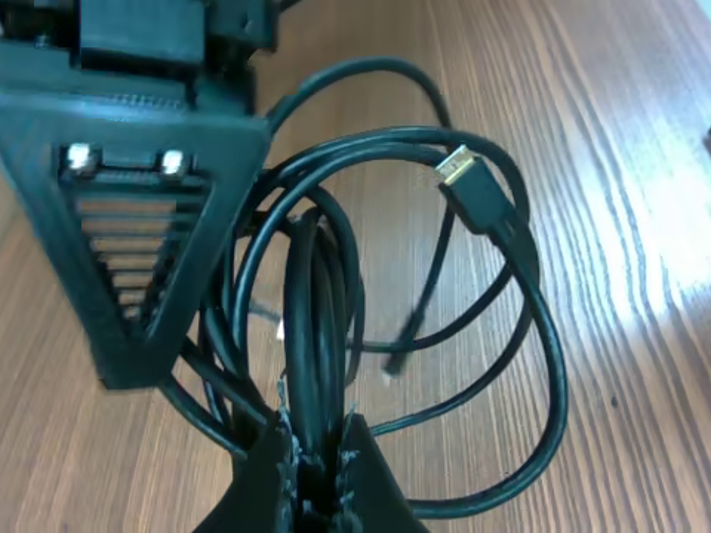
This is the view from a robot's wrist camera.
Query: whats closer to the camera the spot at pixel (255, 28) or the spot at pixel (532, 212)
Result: spot at pixel (255, 28)
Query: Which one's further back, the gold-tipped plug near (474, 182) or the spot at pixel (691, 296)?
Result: spot at pixel (691, 296)
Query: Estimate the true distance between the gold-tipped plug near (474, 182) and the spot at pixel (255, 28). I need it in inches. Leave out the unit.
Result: 2.8
